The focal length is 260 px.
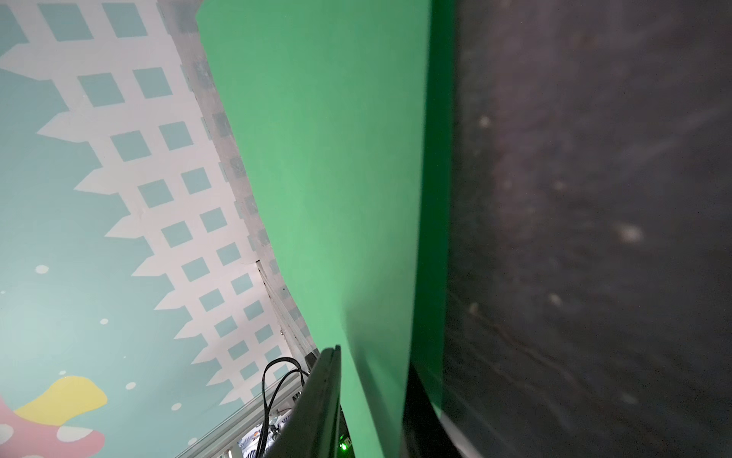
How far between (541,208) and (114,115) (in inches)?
17.05

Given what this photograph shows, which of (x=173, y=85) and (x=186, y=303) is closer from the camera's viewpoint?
(x=173, y=85)

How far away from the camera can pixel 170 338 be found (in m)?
0.410

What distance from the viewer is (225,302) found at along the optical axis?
0.448 metres

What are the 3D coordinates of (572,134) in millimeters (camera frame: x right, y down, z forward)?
(27, -10, 33)

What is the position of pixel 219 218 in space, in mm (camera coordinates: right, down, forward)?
(-222, -5, 405)

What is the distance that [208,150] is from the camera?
1.215 ft

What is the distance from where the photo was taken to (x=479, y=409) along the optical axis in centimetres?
7.1

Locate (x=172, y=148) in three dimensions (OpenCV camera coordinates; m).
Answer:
(-0.254, -0.093, 0.347)

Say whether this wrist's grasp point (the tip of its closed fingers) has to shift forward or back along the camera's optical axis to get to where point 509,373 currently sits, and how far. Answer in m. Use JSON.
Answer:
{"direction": "back", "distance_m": 0.038}

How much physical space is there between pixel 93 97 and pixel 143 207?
127 millimetres

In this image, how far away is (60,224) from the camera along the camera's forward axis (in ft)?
0.994

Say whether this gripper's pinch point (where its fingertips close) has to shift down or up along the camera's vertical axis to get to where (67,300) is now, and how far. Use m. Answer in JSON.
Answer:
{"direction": "down", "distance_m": 0.043}

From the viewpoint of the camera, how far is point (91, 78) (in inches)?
11.28

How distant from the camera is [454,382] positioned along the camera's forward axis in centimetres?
7.6

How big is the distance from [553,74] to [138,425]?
0.639 meters

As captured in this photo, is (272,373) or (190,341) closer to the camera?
(190,341)

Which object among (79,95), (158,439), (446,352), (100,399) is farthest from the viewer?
(158,439)

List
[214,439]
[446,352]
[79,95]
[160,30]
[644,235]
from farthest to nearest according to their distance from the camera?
[214,439]
[160,30]
[79,95]
[446,352]
[644,235]

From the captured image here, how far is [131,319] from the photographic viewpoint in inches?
14.62

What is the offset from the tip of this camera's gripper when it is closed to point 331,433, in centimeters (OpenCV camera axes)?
(-0.9, 0.4, -2.4)

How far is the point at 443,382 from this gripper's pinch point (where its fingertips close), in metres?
0.030

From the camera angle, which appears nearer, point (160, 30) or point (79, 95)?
point (79, 95)

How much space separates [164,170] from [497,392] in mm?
426

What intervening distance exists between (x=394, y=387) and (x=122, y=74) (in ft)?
1.377

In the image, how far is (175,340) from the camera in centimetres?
41.6

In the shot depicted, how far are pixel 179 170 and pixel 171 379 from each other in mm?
329
